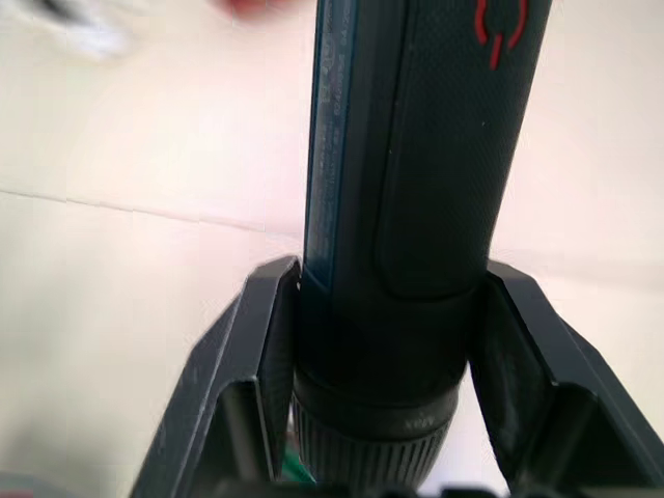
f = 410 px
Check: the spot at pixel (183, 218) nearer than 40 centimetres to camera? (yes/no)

yes

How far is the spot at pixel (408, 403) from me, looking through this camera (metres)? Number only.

0.078

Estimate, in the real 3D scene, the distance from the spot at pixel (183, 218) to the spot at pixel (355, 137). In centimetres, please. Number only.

27.1

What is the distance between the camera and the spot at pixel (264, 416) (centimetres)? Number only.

6.3

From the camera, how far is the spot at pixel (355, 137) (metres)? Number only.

0.063

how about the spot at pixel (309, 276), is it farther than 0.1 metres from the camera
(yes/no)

no

